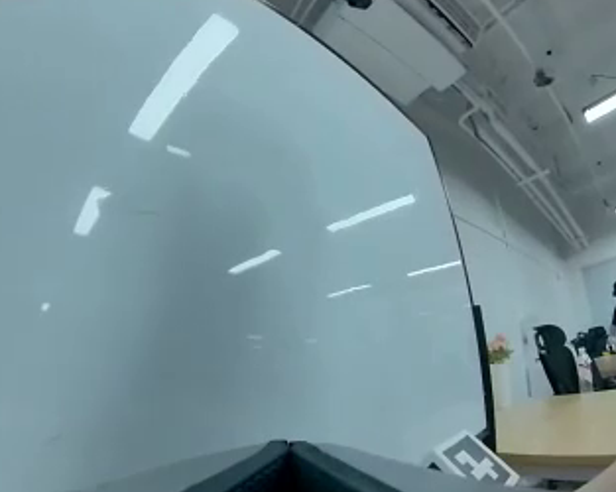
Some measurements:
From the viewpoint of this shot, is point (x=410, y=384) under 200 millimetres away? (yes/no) no
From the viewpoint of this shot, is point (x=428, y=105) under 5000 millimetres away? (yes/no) yes
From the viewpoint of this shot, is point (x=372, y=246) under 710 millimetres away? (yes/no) yes
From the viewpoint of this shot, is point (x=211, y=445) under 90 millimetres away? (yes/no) no
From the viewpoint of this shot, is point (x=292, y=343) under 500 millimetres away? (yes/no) yes
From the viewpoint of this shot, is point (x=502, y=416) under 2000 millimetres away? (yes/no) yes
